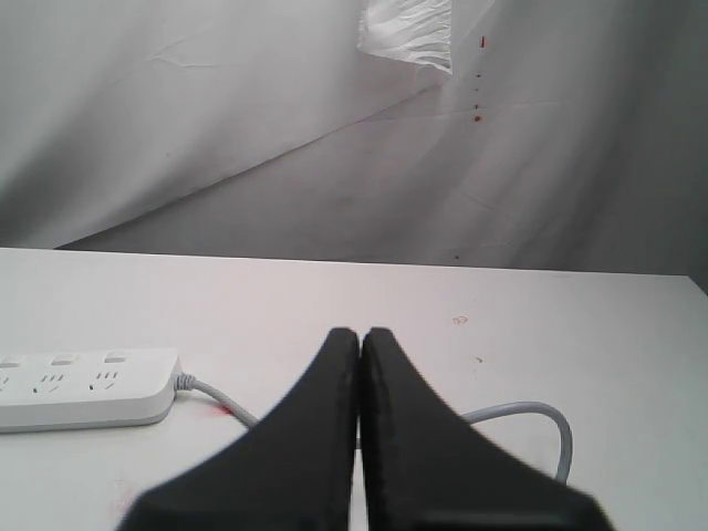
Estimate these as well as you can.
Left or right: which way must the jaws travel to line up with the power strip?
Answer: It's left for the power strip.
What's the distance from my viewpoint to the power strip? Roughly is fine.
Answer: It's about 42cm away.
